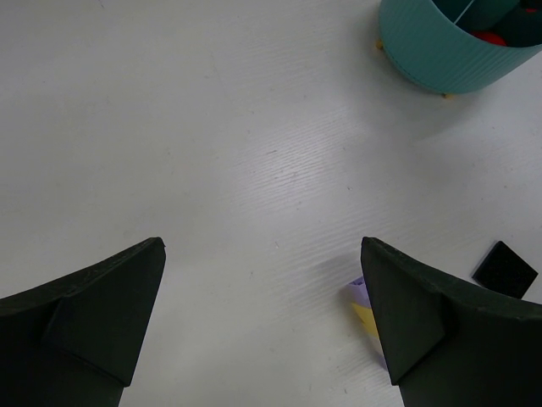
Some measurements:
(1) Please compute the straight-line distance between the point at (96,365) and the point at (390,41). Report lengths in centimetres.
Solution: ~33.7 cm
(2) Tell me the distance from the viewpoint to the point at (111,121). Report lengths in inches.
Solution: Looks like 12.1 in.
